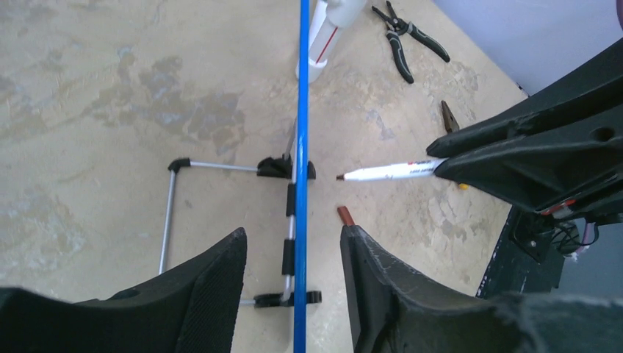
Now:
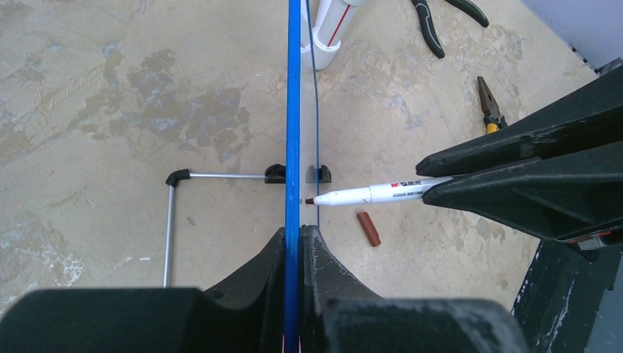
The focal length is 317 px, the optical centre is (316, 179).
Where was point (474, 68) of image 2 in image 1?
[438, 94]
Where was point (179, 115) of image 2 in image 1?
[183, 111]
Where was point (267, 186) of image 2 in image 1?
[259, 178]
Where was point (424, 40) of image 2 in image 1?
[396, 68]
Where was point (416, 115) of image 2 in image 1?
[390, 128]
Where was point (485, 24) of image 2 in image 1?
[447, 60]
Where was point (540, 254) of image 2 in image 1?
[497, 255]
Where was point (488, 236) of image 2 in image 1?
[452, 236]
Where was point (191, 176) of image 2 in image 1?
[191, 164]
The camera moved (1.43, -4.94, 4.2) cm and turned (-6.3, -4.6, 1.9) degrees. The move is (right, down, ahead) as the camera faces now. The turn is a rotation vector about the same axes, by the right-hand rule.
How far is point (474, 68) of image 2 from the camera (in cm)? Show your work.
Match in image 1: (438, 94)
Lens distortion: small
Corrected for the turn = (438, 94) rotated by (6.3, 4.6, -1.9) degrees = (470, 47)
Shift in y = 47 - 68 = -21 px
Pixels from centre = 47 - 179 = -132 px
Depth = (focal length × move down - pixels from centre × move ahead) / shift = (317 × (-4.94) - (-132) × 4.2) / (-21) = (-1565.98 - (-554.4)) / (-21) = -1011.58 / (-21) = 48.2 cm
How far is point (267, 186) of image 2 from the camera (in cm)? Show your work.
Match in image 1: (259, 178)
Lens distortion: small
Corrected for the turn = (259, 178) rotated by (6.3, 4.6, -1.9) degrees = (284, 145)
Shift in y = 145 - 186 = -41 px
Pixels from centre = 145 - 179 = -34 px
Depth = (focal length × move down - pixels from centre × move ahead) / shift = (317 × (-4.94) - (-34) × 4.2) / (-41) = (-1565.98 - (-142.8)) / (-41) = -1423.18 / (-41) = 34.7 cm
